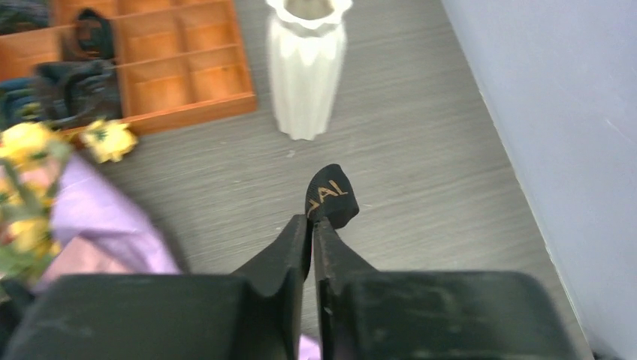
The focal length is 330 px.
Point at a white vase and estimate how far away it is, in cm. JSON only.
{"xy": [306, 34], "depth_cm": 28.0}
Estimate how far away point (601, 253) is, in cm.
42.4
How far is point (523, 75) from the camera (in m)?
0.471
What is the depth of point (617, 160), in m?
0.378
